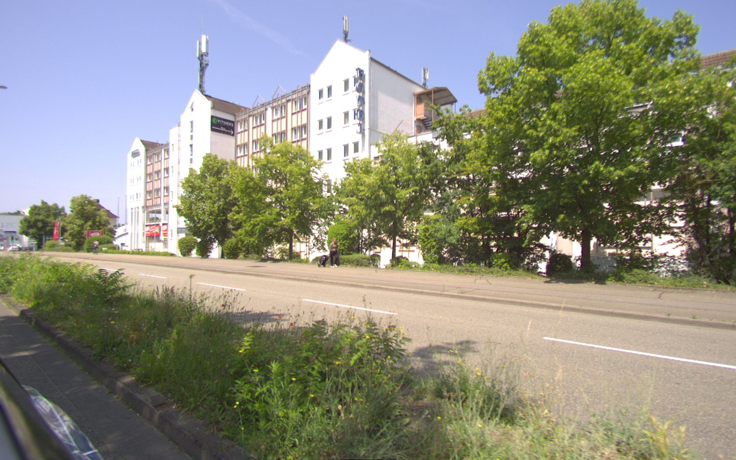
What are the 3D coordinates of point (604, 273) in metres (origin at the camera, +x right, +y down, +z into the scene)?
(8.37, 1.50, 13.22)

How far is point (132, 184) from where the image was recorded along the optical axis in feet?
226

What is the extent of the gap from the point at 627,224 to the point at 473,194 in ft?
20.4

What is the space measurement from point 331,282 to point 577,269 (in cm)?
953

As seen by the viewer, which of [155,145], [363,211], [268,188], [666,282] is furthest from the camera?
[155,145]

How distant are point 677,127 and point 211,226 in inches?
1161

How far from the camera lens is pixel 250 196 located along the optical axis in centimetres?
2607

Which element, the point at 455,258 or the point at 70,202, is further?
the point at 70,202

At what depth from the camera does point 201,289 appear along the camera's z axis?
12179 mm

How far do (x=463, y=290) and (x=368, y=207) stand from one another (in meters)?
9.04

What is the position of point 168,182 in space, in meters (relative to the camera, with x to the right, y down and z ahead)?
(-29.98, -6.94, 59.30)

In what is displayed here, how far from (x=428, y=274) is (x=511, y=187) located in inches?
208

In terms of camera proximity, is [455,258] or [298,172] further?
[298,172]

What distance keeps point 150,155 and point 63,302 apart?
218 feet

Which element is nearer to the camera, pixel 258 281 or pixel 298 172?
pixel 258 281

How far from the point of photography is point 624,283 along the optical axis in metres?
12.6

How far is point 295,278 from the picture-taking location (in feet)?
53.1

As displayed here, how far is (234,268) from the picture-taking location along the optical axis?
70.9 ft

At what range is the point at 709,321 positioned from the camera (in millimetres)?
7503

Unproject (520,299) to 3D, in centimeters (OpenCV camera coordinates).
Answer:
(417, 182, 1009)

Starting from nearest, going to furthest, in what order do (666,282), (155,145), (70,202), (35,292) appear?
(35,292)
(666,282)
(70,202)
(155,145)

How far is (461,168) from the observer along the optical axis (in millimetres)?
17783

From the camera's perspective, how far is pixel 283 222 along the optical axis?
27019mm
